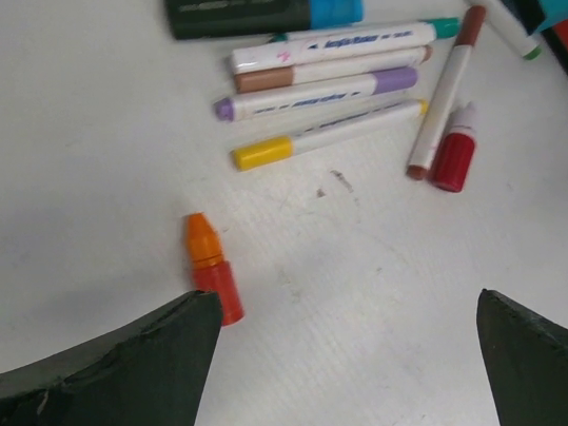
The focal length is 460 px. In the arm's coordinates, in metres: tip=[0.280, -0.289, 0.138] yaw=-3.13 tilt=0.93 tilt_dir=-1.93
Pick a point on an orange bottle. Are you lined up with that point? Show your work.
Orange bottle: pixel (212, 270)
Spot straight below the gripper: (253, 272)
Gap right in the image ≈ -0.025 m
Gap up in the image ≈ 0.003 m
Image right, in the arm's axes = (cos(yaw), sin(yaw)) = (cos(-3.13), sin(-3.13)) = (-1.000, -0.012)
Image up, in the arm's axes = (-sin(yaw), cos(yaw)) = (0.012, -1.000)
Move = gap right · image right + gap up · image up = -0.025 · (-1.000, -0.012) + 0.003 · (0.012, -1.000) = (0.025, -0.003) m
Target = tip + move = (0.280, -0.289) + (0.025, -0.003) = (0.305, -0.292) m
Length of the move = √(0.025² + (-0.003)²) = 0.025 m
Lined up (within 0.02 m)? 0.025 ≥ 0.02, so no
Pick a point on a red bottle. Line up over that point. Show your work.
Red bottle: pixel (452, 160)
Spot straight below the gripper: (253, 272)
Gap right in the image ≈ 0.119 m
Gap up in the image ≈ 0.068 m
Image right, in the arm's axes = (cos(yaw), sin(yaw)) = (cos(-3.13), sin(-3.13)) = (-1.000, -0.012)
Image up, in the arm's axes = (-sin(yaw), cos(yaw)) = (0.012, -1.000)
Move = gap right · image right + gap up · image up = 0.119 · (-1.000, -0.012) + 0.068 · (0.012, -1.000) = (-0.118, -0.069) m
Target = tip + move = (0.280, -0.289) + (-0.118, -0.069) = (0.162, -0.358) m
Length of the move = √((-0.118)² + (-0.069)²) = 0.137 m
Lined up already (within 0.02 m)? 0.137 ≥ 0.02, so no
